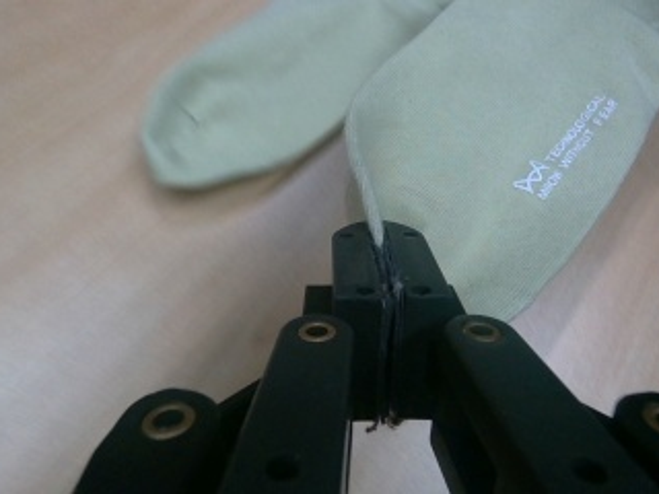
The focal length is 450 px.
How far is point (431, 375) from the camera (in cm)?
7.9
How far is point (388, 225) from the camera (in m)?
0.10
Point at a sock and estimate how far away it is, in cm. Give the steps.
Position in the image: (499, 118)
Edges: (417, 39), (617, 184)
Apparent span = √((617 − 417)² + (184 − 39)²) = 247 px
True span ≈ 6.9 cm
Depth = focal length × true span / apparent span = 450 × 6.9 / 247 = 12.6 cm
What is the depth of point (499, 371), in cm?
6.4
